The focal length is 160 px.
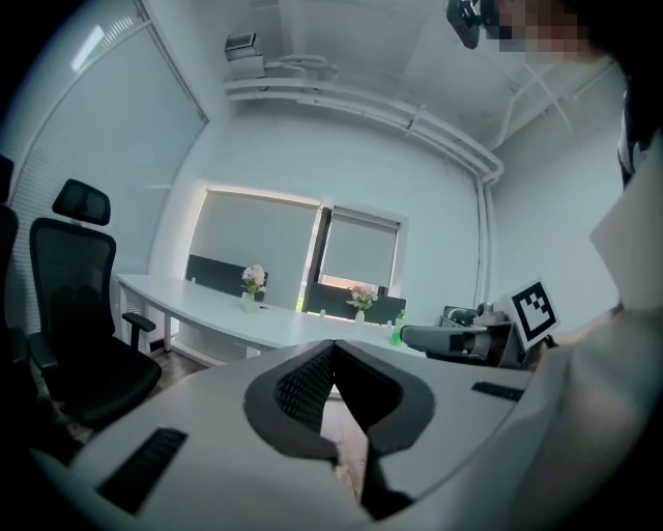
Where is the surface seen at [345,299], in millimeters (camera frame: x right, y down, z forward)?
(106, 262, 1163)

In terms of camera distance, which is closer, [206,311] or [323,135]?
[206,311]

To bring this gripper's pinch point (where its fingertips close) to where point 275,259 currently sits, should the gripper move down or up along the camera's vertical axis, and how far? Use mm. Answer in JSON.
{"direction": "up", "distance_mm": 96}

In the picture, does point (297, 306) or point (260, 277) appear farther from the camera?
point (297, 306)

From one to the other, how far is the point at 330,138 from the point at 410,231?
125.2 cm

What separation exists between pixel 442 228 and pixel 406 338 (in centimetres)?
169.4

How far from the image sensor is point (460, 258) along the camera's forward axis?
140.5 centimetres

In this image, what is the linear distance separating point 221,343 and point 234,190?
1486mm

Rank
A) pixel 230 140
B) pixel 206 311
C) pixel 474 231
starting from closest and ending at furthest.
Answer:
pixel 206 311 → pixel 230 140 → pixel 474 231

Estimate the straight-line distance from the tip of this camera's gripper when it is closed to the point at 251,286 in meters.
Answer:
0.822

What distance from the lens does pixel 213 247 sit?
1291mm

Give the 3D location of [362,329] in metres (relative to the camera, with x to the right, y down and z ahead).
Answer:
(0.208, 0.442, 1.010)

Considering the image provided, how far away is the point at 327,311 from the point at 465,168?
244.8 cm

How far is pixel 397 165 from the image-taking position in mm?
1407

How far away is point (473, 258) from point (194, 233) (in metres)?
3.052

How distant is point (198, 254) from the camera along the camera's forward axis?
4.162ft

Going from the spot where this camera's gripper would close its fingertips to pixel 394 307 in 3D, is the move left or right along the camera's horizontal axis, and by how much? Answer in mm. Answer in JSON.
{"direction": "right", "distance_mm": 491}

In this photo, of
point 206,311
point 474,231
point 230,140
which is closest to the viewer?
point 206,311

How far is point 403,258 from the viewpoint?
1339 mm

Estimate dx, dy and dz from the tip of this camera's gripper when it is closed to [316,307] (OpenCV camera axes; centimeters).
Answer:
(-12.1, 27.2, 104.5)

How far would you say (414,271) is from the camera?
1.321 m

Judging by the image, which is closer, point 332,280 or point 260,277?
point 260,277

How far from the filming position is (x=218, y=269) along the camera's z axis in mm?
1125

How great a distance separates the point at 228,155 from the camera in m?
1.256

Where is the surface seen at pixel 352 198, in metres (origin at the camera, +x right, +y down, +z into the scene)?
(0.189, -0.588, 1.322)

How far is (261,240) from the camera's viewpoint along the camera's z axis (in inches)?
52.93

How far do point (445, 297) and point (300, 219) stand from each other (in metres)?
1.612
